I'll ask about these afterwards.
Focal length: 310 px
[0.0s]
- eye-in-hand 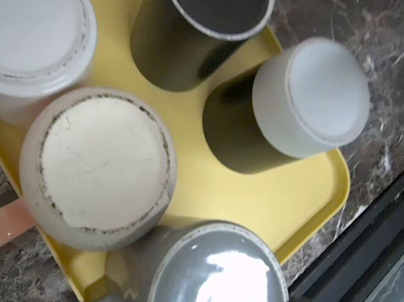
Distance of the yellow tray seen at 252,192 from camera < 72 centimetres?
Yes.
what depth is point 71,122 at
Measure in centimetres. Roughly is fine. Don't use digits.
Fifteen centimetres.
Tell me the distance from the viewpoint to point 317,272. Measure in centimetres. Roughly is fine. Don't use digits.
Thirty-one centimetres.
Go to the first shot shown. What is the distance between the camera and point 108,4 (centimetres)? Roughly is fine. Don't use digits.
Twenty-six centimetres.
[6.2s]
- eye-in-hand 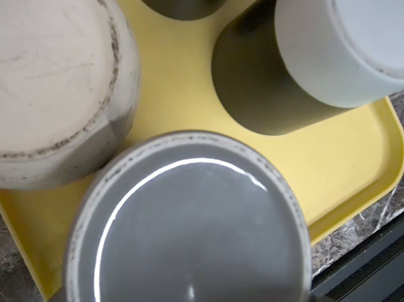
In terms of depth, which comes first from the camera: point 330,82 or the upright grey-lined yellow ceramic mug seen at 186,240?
The upright grey-lined yellow ceramic mug seen at 186,240.
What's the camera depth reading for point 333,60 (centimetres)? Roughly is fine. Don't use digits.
Thirteen centimetres.
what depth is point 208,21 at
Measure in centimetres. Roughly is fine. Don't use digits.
Twenty-two centimetres.
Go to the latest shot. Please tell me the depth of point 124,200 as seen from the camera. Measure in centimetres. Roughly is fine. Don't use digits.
Eight centimetres.
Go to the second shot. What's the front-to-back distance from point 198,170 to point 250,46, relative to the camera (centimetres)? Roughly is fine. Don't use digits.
Eight centimetres.
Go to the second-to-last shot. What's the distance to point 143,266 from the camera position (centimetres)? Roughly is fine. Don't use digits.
Fifteen centimetres.
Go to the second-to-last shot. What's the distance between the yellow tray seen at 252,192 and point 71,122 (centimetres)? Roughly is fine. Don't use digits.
Nineteen centimetres.
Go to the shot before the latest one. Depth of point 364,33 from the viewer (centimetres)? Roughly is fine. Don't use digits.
Thirty-nine centimetres.
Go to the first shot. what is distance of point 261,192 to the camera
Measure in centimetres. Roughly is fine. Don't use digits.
Thirty centimetres.
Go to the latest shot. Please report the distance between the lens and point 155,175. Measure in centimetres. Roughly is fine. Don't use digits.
Nine centimetres.
